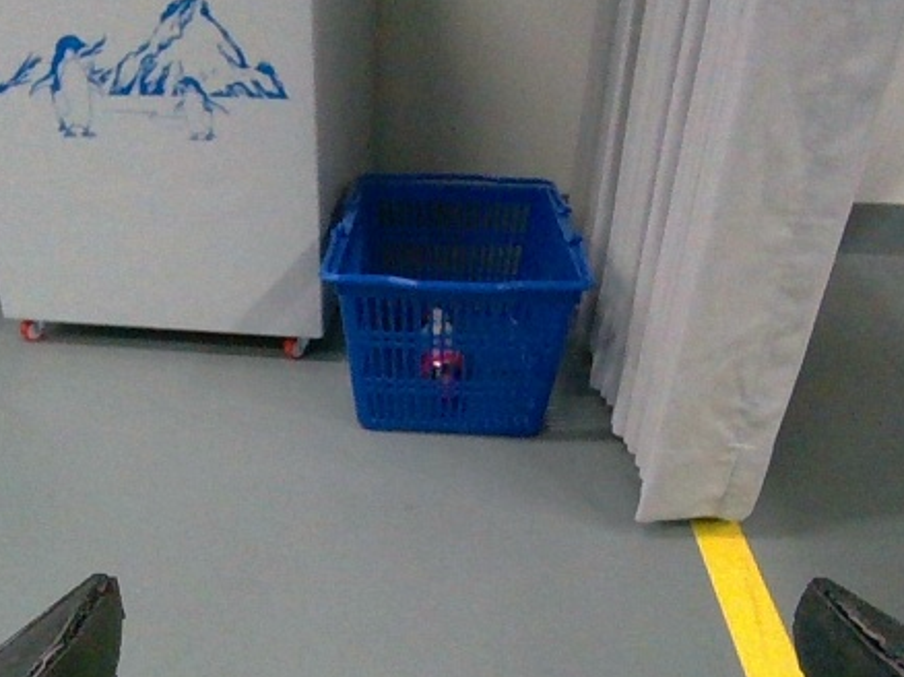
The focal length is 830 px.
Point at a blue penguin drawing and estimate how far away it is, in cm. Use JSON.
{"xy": [69, 81], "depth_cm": 104.1}
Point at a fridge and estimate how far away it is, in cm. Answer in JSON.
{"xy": [157, 77], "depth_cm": 101.8}
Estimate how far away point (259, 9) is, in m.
0.952
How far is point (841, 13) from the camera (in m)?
0.664
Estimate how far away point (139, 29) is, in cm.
98.5
